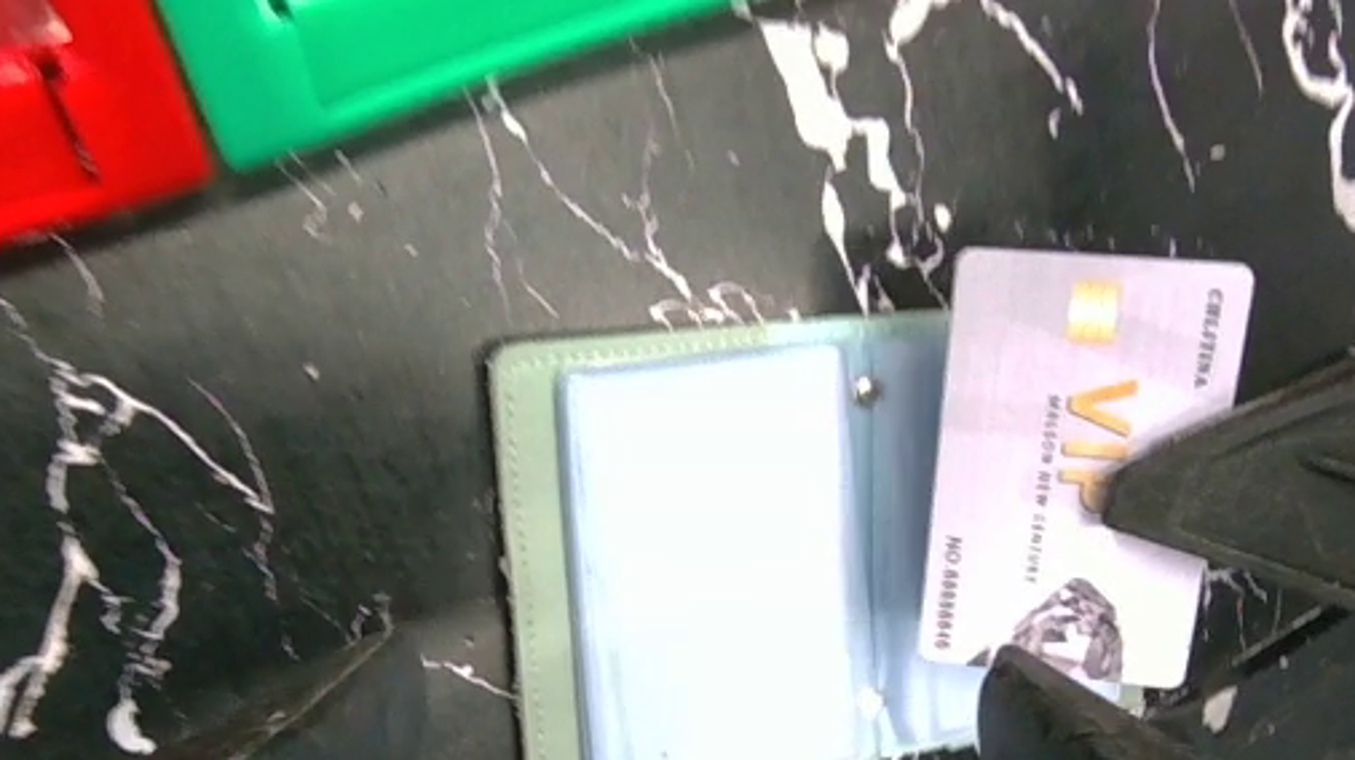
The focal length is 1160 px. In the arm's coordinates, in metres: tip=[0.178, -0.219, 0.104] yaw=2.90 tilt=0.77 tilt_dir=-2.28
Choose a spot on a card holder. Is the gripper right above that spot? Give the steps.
Card holder: pixel (719, 654)
Going straight down, the gripper lands at: (523, 533)
Error right in the image ≈ 0.040 m
Error up in the image ≈ -0.029 m
Image right, in the arm's axes = (cos(yaw), sin(yaw)) = (cos(2.90), sin(2.90)) = (-0.971, 0.239)
Image up, in the arm's axes = (-sin(yaw), cos(yaw)) = (-0.239, -0.971)
Move = error right × image right + error up × image up = 0.040 × (-0.971, 0.239) + (-0.029) × (-0.239, -0.971) = (-0.032, 0.038) m
Target = tip + move = (0.178, -0.219) + (-0.032, 0.038) = (0.146, -0.181) m
Length of the move = √((-0.032)² + 0.038²) = 0.050 m
Lined up (within 0.02 m)? 0.050 ≥ 0.02, so no
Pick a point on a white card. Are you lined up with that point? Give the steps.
White card: pixel (1096, 338)
Going straight down, the gripper lands at: (523, 533)
Error right in the image ≈ 0.100 m
Error up in the image ≈ 0.038 m
Image right, in the arm's axes = (cos(yaw), sin(yaw)) = (cos(2.90), sin(2.90)) = (-0.971, 0.239)
Image up, in the arm's axes = (-sin(yaw), cos(yaw)) = (-0.239, -0.971)
Move = error right × image right + error up × image up = 0.100 × (-0.971, 0.239) + 0.038 × (-0.239, -0.971) = (-0.106, -0.013) m
Target = tip + move = (0.178, -0.219) + (-0.106, -0.013) = (0.072, -0.232) m
Length of the move = √((-0.106)² + (-0.013)²) = 0.107 m
Lined up (within 0.02 m)? 0.107 ≥ 0.02, so no
